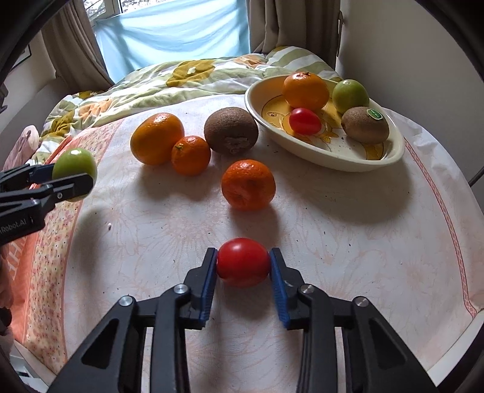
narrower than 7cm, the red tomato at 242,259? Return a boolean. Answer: True
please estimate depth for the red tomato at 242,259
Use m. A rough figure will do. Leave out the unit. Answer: 0.10
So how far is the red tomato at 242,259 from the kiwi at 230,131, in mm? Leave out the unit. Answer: 106
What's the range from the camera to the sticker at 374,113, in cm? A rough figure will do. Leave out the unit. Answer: 15
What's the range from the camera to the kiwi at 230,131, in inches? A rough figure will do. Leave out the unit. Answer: 6
